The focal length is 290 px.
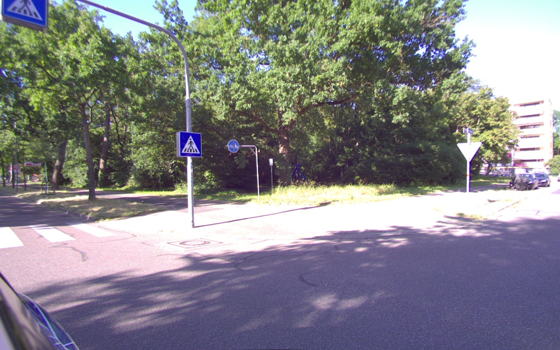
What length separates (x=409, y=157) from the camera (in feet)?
87.3

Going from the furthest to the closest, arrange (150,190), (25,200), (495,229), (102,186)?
1. (102,186)
2. (150,190)
3. (25,200)
4. (495,229)

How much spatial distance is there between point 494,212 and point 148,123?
2022 cm

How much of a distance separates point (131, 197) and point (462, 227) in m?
21.3

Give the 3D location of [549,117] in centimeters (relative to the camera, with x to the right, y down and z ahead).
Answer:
(6784, -1361, 7208)

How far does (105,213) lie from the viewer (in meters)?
12.6

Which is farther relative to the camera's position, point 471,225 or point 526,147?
point 526,147

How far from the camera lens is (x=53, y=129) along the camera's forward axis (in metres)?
27.2

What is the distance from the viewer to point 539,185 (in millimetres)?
26688

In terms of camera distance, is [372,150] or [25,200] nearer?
[25,200]

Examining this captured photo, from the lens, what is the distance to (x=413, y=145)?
2776cm

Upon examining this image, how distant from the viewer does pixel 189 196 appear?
20.6 m

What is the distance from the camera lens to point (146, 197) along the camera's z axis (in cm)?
2122

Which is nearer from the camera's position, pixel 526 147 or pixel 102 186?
pixel 102 186

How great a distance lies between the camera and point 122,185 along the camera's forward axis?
34920mm

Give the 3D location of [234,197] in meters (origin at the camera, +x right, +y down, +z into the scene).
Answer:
(-2.75, 1.51, 19.29)

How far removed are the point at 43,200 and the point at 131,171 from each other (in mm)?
13844

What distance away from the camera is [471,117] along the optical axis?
3841 centimetres

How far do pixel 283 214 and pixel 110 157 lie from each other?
35339mm

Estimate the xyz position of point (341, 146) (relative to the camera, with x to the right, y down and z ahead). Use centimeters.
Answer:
(890, -364, 3924)

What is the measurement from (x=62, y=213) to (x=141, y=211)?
472cm

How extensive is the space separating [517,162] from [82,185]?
96.4 meters

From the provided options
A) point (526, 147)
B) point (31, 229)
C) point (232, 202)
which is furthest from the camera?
point (526, 147)
